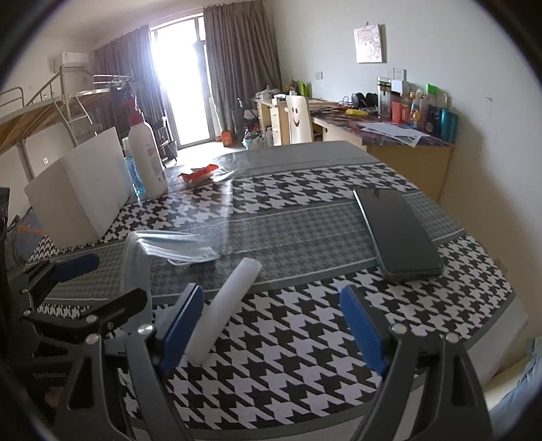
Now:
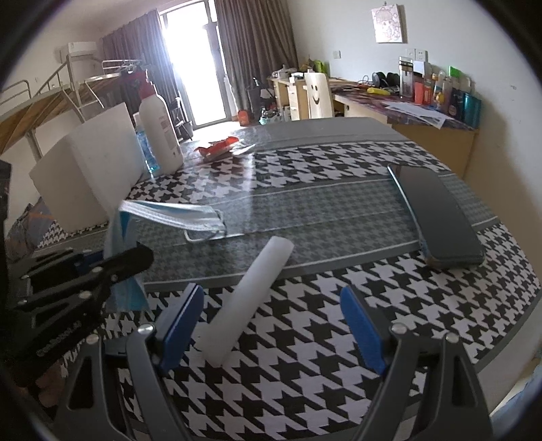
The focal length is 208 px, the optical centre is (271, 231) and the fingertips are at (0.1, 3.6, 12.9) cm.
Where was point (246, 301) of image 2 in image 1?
[221, 312]
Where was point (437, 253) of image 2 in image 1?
[393, 268]
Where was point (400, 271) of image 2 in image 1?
[357, 285]
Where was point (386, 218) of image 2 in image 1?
[347, 239]
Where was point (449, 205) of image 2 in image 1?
[411, 222]
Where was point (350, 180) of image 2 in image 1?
[317, 205]
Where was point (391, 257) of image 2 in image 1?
[349, 273]
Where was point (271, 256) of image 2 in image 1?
[242, 275]
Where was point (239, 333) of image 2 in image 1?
[215, 338]
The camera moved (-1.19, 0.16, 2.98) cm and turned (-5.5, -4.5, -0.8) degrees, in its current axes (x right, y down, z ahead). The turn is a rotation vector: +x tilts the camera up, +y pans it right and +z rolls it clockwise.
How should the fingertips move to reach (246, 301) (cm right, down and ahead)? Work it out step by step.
Same point in image 1: (221, 312)
Lens distortion: too large to triangulate
Depth by eye ≈ 13.5 cm
Right of the camera ≈ -1.7 cm
Down from the camera ≈ 4.8 cm
Offset = (right, down, depth) - fingertips = (-1.7, 4.8, 13.5) - (0.1, 3.6, 12.9) = (-1.8, 1.2, 0.6) cm
Between the fingers? maybe
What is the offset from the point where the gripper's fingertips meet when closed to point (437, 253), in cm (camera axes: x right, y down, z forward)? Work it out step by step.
Same point in image 1: (393, 268)
Lens distortion: too large to triangulate
Depth by eye ≈ 12.9 cm
Right of the camera ≈ 13.6 cm
Down from the camera ≈ 1.8 cm
Offset = (right, down, depth) - fingertips = (13.6, 1.8, 12.9) - (0.1, 3.6, 12.9) = (13.5, -1.8, 0.0) cm
Between the fingers? no
